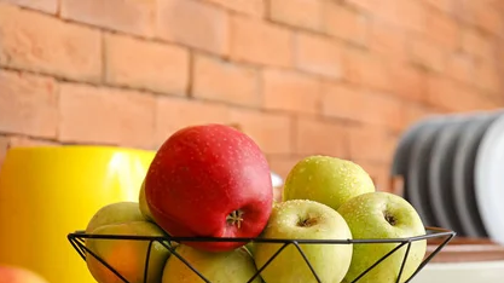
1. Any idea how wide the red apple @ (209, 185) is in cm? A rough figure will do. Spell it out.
Eight centimetres.
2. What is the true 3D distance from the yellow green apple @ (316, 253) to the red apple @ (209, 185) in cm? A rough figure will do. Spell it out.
Eight centimetres.
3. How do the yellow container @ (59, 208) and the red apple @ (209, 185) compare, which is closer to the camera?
The red apple.
